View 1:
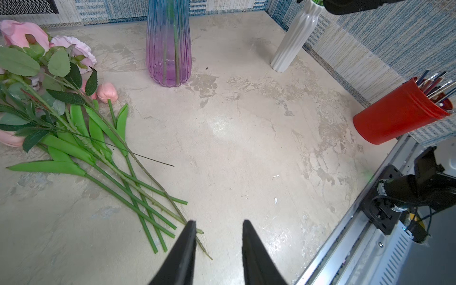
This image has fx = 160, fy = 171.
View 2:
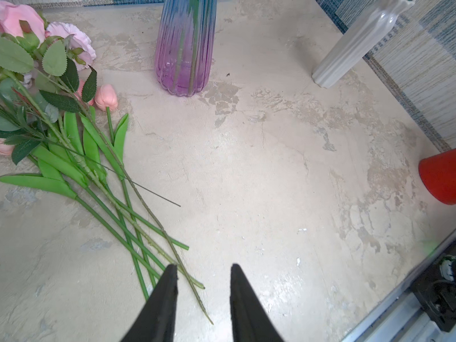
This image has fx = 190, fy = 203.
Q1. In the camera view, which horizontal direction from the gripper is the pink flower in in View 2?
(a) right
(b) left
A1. b

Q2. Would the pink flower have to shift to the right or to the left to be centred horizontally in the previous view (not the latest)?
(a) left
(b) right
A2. b

